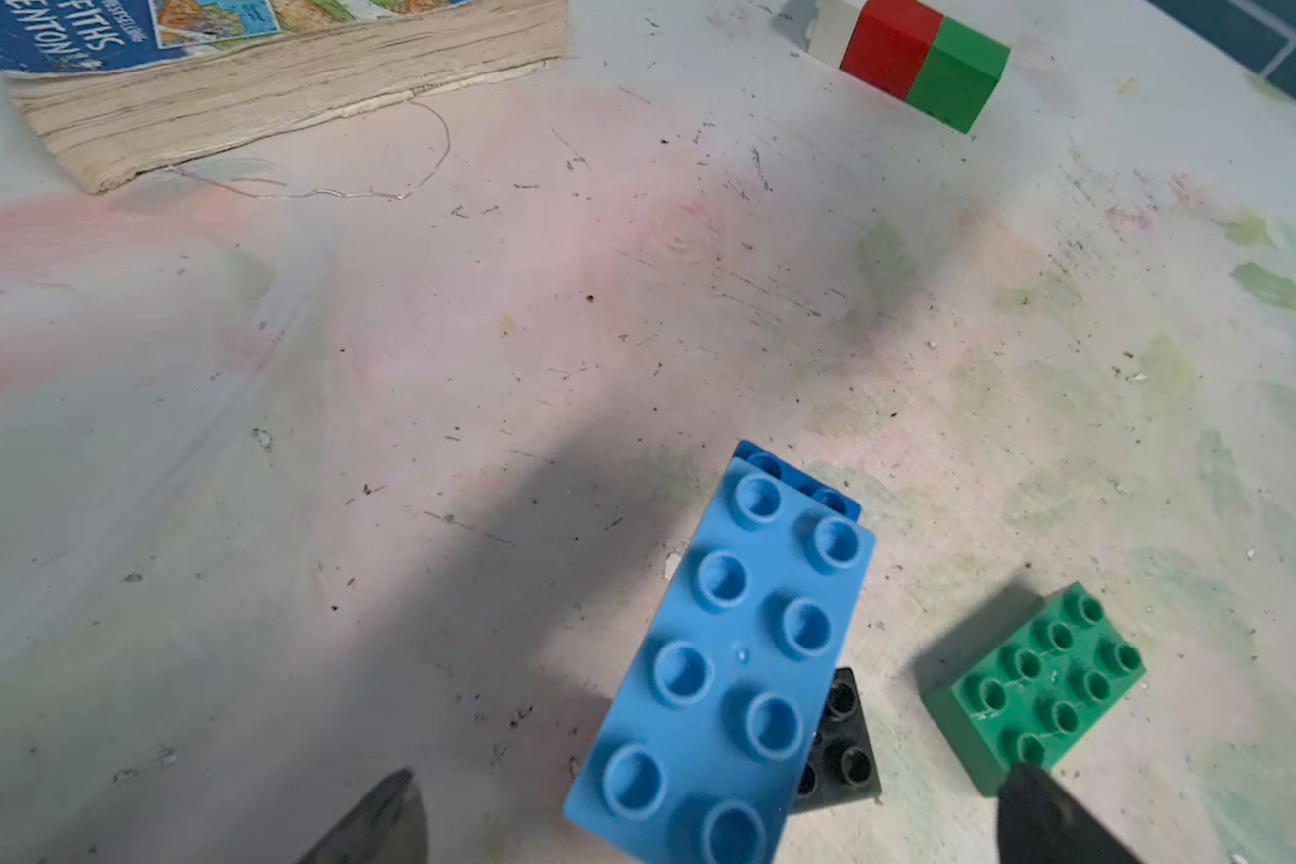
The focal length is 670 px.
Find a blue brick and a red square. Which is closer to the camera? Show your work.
Blue brick: at (683, 791), depth ≈ 9.7 cm
Red square: at (895, 34), depth ≈ 33.8 cm
Compare the depths: 9.7 < 33.8
Answer: blue brick
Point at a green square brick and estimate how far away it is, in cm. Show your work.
Position in the image: (1034, 695)
Opposite edges: (957, 755), (1116, 629)
Size in pixels = √((1116 - 957)² + (755 - 629)²) = 203 px
Physical size ≈ 6.6 cm
Distance from the camera = focal length · physical size / size in pixels = 670 · 6.6 / 203 = 21.8 cm
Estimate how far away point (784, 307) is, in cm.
27.4
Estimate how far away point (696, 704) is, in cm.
10.3
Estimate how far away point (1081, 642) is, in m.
0.21
